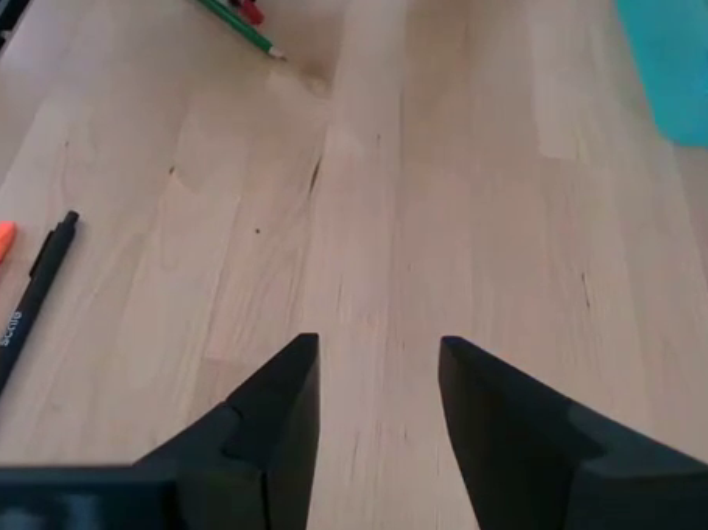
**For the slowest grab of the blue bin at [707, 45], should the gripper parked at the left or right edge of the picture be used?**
left

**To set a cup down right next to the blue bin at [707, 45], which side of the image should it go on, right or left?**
right

